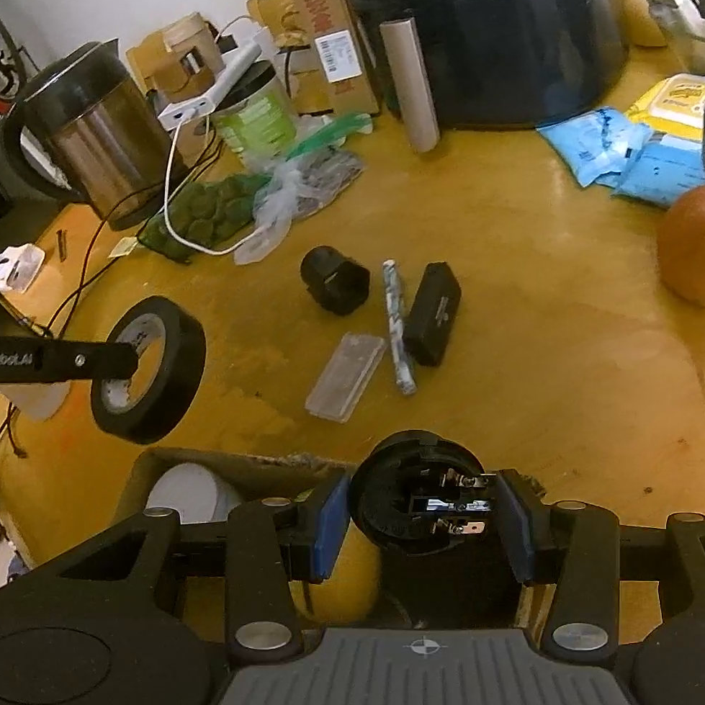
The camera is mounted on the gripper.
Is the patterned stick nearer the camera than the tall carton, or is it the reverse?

patterned stick

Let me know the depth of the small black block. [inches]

13.8

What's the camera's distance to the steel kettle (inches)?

23.2

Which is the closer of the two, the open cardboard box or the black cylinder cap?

open cardboard box

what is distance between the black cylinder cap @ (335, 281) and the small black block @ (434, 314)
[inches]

3.4

